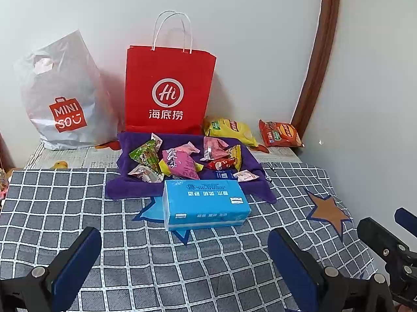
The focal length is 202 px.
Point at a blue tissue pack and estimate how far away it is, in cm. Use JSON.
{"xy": [204, 204], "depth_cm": 35.2}
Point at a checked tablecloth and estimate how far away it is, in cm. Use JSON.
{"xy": [155, 271], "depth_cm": 29.2}
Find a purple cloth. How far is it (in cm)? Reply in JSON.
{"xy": [135, 186], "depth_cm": 39.4}
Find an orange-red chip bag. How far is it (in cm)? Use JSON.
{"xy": [279, 134], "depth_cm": 70.3}
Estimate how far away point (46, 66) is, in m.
0.322
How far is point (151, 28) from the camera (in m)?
0.480
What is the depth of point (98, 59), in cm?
50.2
